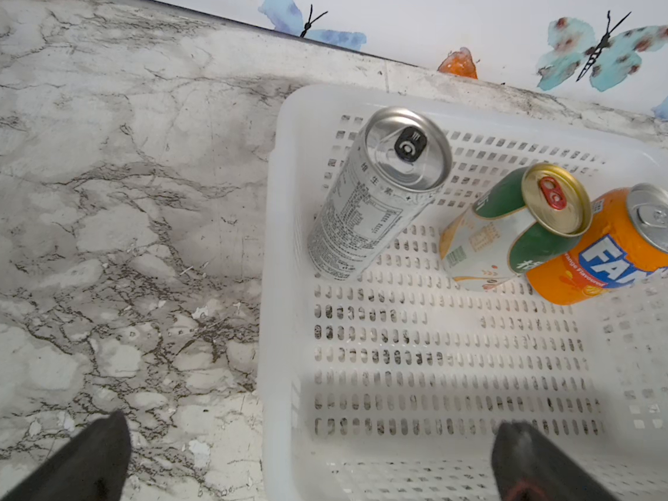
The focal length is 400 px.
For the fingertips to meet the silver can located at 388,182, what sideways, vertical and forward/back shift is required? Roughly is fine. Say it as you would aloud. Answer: right forty-two millimetres / up eight millimetres / forward one hundred thirty-two millimetres
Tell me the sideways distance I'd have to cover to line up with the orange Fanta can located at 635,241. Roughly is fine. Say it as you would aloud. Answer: right two hundred twenty-six millimetres
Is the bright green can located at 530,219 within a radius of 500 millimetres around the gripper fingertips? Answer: yep
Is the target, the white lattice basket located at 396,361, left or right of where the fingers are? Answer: right
